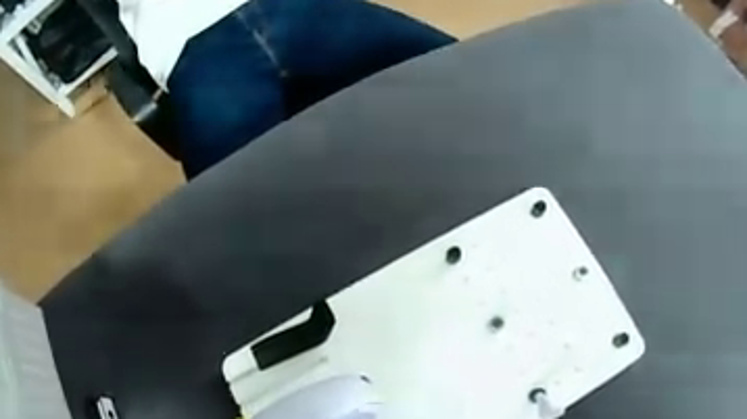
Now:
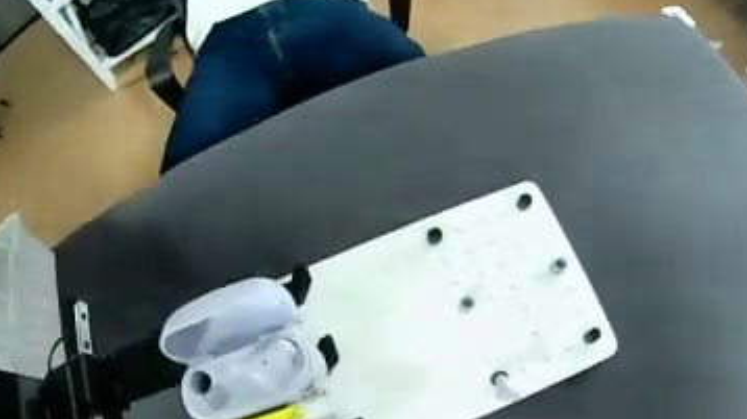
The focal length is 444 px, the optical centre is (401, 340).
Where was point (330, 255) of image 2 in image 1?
[348, 284]
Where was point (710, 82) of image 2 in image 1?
[700, 63]
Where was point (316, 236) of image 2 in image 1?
[329, 265]
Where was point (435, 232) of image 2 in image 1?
[453, 251]
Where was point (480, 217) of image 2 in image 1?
[497, 230]
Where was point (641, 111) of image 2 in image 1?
[638, 101]
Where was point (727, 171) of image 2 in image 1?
[725, 155]
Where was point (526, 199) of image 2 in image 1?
[540, 206]
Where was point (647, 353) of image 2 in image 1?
[673, 351]
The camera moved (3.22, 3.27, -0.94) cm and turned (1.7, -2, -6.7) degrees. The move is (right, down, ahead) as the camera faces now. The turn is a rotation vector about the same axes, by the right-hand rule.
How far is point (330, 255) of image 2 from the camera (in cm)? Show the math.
Match in image 1: (348, 284)
Lens distortion: small
With the camera's turn undone = (348, 284) rotated by (-1.7, 2, 6.7) degrees = (370, 293)
Shift in x = 370 - 330 = 40 px
Pixels from centre = 370 - 401 = -31 px
Depth = (focal length * move right - pixels from centre * move ahead) / shift = (444 * 3.22 - (-31) * (-0.94)) / 40 = (1429.68 - 29.14) / 40 = 1400.54 / 40 = 35.0 cm
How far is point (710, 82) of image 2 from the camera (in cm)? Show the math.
Match in image 1: (700, 63)
Lens distortion: too large to triangulate
Depth: about 36.4 cm
